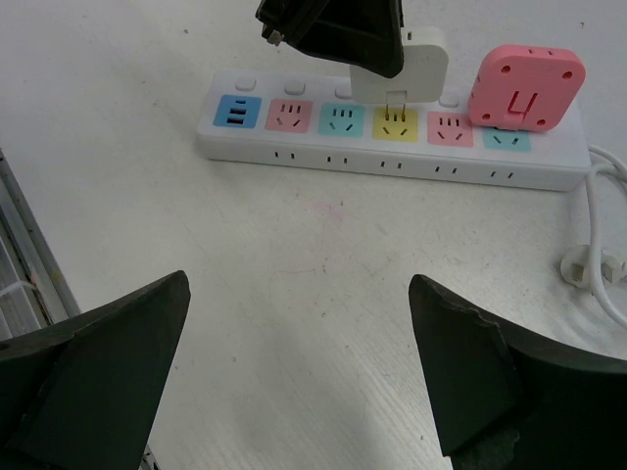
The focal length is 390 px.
Prompt: Which side of the power strip at (268, 117) is the inner side, facing the pink plug at (525, 88), in the image, right or left?
Response: Right

Prompt: Facing the same way as the lens, would the pink plug at (525, 88) be off to your right or left?
Response: Right

